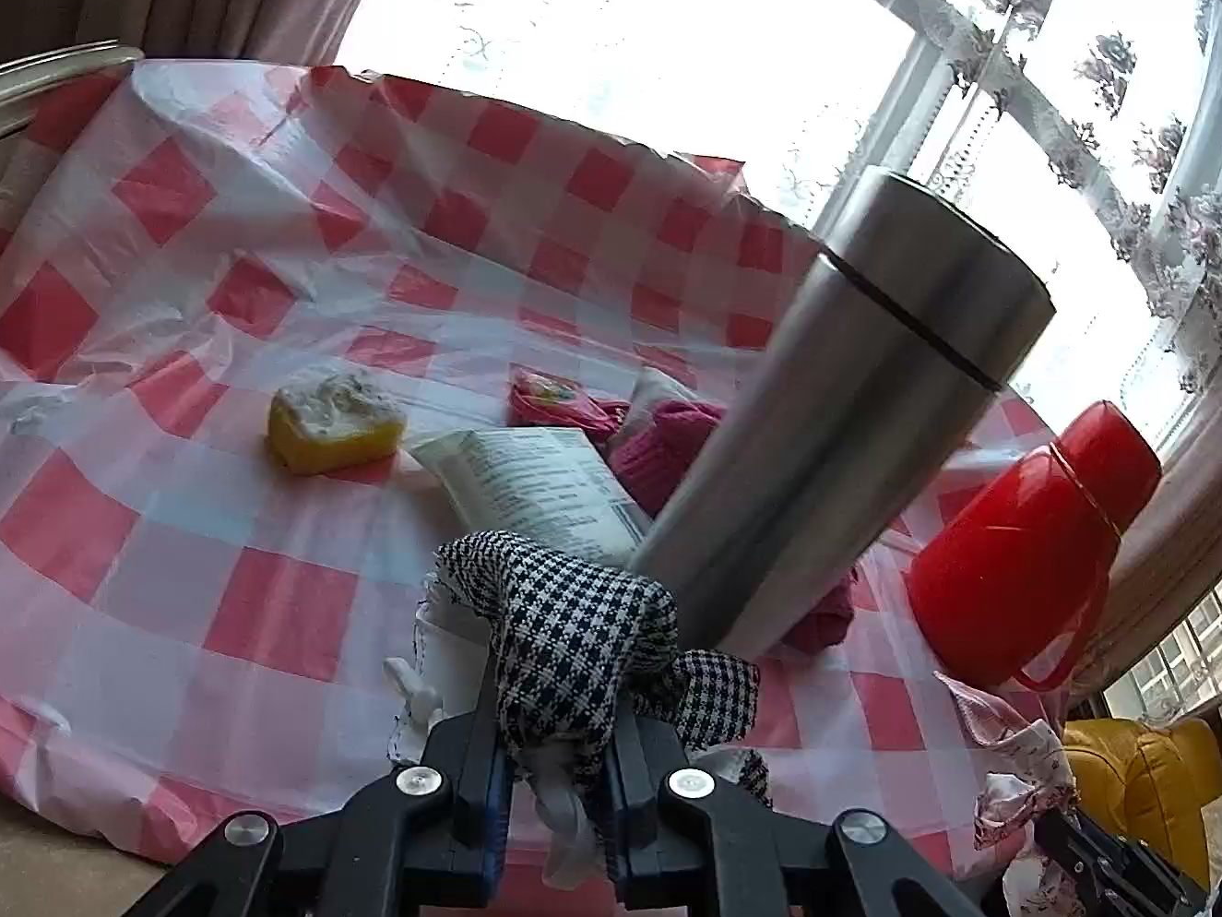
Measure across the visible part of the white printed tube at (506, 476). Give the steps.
Real size ≈ 11.6 cm
Opposite edges: (413, 452), (643, 512)
Apparent size = √((643 - 413)² + (512 - 452)²) = 238 px
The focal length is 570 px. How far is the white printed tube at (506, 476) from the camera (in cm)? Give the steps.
Depth = focal length × real size / apparent size = 570 × 11.6 / 238 = 27.8 cm
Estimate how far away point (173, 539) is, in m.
0.215
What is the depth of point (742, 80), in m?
0.498
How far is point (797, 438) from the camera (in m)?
0.138
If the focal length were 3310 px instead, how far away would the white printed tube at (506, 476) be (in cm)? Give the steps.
Depth = focal length × real size / apparent size = 3310 × 11.6 / 238 = 161.3 cm
